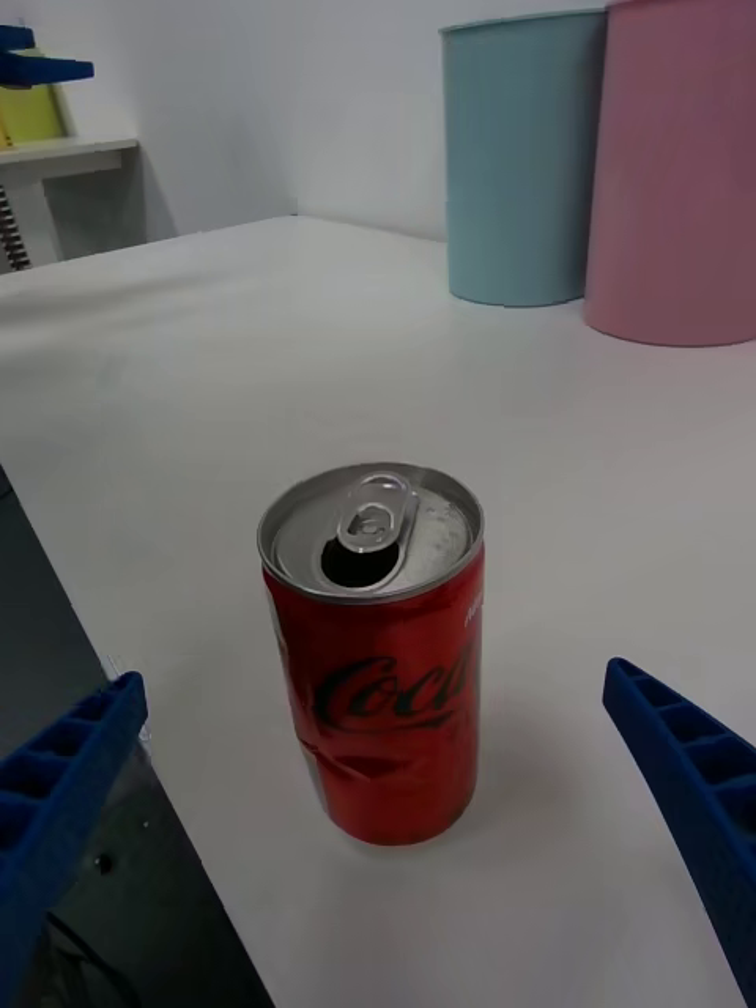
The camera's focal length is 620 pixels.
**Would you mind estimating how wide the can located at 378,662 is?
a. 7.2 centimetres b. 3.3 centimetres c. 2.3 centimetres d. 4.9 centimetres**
d

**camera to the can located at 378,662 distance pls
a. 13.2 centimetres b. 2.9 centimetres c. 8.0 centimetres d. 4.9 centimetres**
a

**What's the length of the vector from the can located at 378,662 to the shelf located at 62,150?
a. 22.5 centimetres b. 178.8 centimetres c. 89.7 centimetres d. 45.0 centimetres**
b

